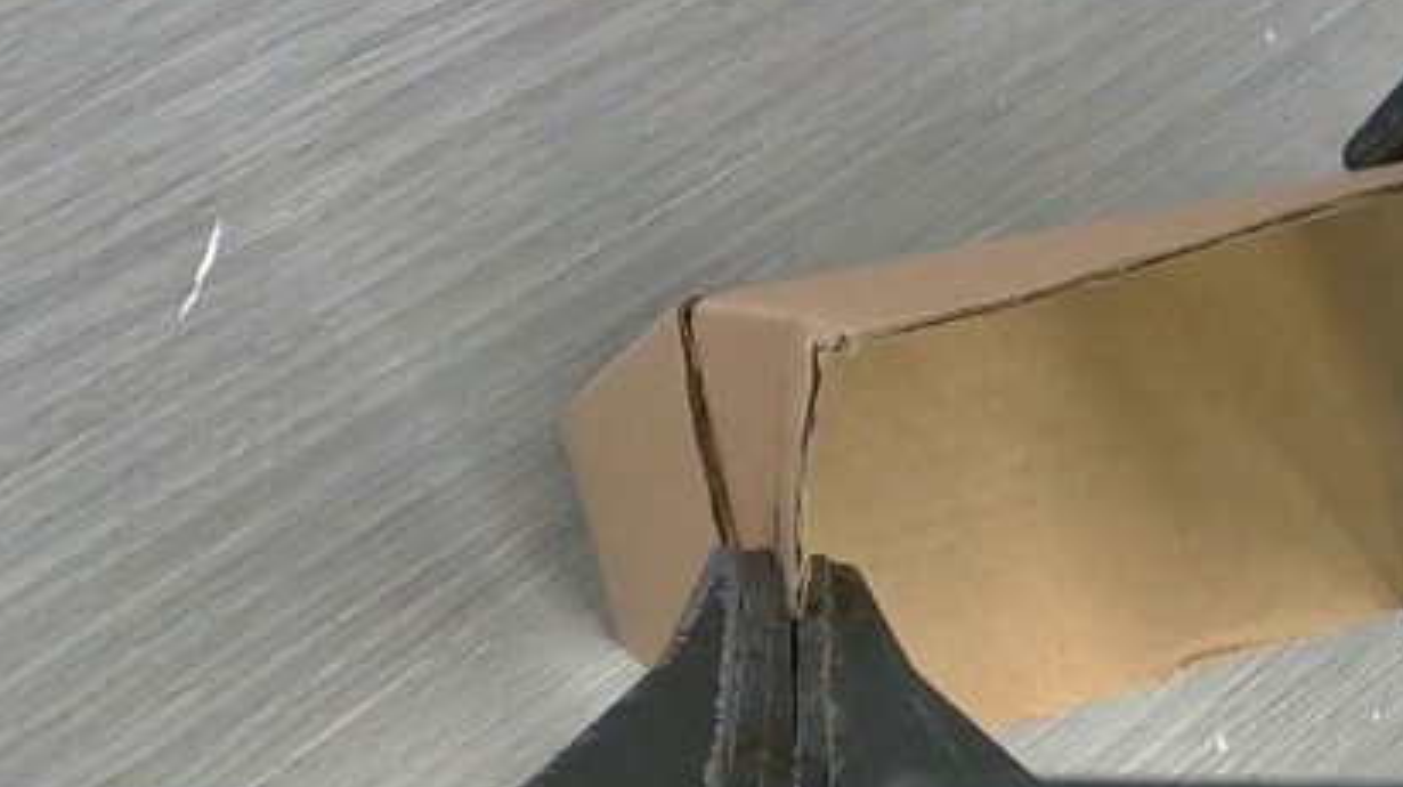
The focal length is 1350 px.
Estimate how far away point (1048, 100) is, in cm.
38.6
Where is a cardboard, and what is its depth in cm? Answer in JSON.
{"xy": [1110, 453], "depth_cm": 16.7}
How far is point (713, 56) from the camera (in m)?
0.36
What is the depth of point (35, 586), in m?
0.31
